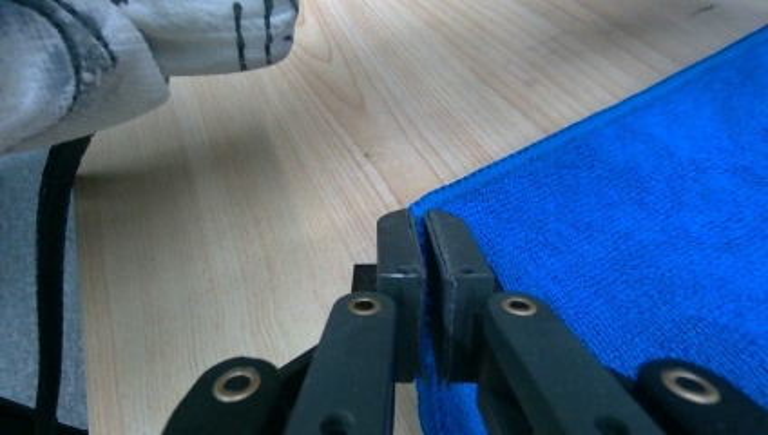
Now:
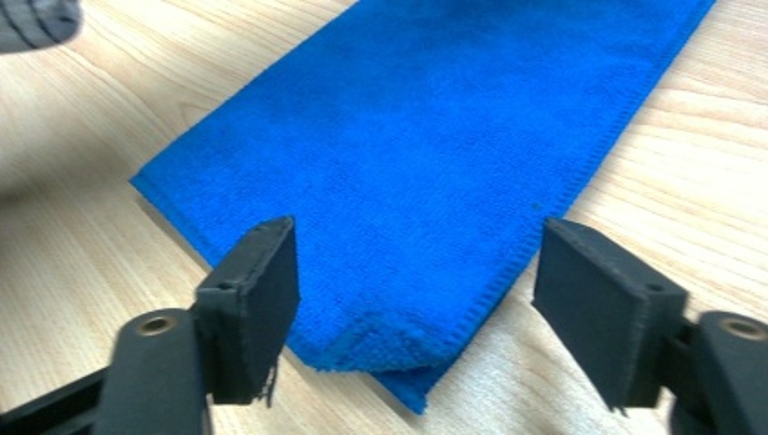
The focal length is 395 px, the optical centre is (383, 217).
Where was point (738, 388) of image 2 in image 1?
on the gripper
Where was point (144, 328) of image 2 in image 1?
on the gripper
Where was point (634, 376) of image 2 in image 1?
on the gripper
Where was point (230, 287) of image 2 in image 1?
on the gripper
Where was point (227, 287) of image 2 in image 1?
on the gripper
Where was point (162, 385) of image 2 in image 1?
on the gripper
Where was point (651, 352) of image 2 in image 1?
on the gripper
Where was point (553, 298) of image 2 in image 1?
on the gripper
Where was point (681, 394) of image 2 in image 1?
on the gripper
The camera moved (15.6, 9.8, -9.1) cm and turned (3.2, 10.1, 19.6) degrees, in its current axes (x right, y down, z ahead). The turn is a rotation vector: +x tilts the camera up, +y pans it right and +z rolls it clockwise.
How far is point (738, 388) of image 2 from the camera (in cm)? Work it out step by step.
Match in image 1: it moves with the camera, so can't triangulate
Depth by eye ~ 4.9 cm
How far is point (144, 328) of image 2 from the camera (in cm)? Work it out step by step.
Match in image 1: it moves with the camera, so can't triangulate
Depth by eye ~ 6.2 cm
